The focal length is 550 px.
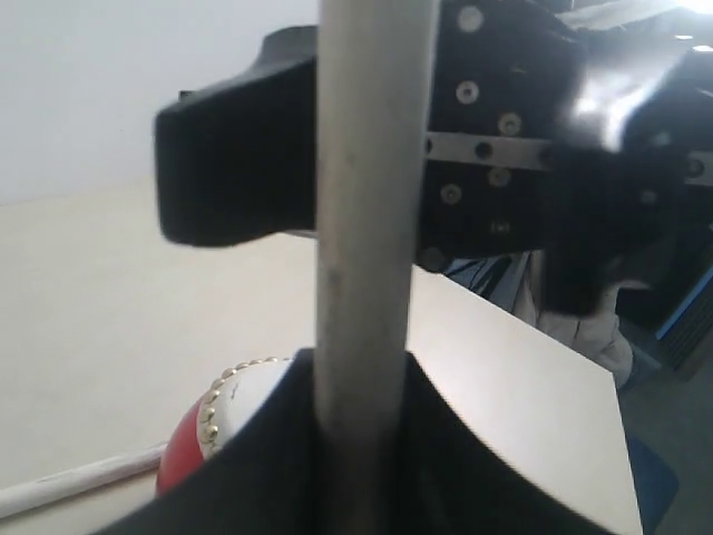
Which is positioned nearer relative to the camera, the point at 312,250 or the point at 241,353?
the point at 241,353

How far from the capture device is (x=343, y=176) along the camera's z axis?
2.69 inches

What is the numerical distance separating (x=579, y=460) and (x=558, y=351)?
269 mm

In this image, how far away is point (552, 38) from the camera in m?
0.137

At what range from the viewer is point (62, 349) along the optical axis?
42.9 centimetres

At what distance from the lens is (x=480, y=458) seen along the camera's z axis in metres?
0.076

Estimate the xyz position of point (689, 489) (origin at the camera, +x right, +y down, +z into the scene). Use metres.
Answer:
(0.995, 0.734, 1.642)

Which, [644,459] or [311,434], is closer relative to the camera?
[311,434]

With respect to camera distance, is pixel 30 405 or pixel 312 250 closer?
pixel 30 405

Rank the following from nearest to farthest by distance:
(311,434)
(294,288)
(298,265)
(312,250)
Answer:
(311,434) < (294,288) < (298,265) < (312,250)

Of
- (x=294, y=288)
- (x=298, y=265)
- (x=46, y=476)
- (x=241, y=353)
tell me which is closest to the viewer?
(x=46, y=476)

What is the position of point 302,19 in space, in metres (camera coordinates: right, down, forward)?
(-0.081, -0.350, 0.863)

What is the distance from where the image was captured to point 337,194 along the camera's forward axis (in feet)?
0.228

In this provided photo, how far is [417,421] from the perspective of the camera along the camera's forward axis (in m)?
0.086

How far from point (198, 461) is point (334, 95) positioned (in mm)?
260

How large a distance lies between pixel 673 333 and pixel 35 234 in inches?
102.24

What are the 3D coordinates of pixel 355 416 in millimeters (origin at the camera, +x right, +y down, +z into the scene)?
(0, 26, 81)

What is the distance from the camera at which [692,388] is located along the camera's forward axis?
238.4cm

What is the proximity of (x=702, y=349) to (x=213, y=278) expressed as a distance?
2.478 meters

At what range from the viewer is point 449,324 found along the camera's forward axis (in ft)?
2.542

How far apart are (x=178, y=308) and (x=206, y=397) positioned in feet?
0.821

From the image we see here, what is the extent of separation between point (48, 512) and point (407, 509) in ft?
1.058

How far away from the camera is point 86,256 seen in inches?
21.48
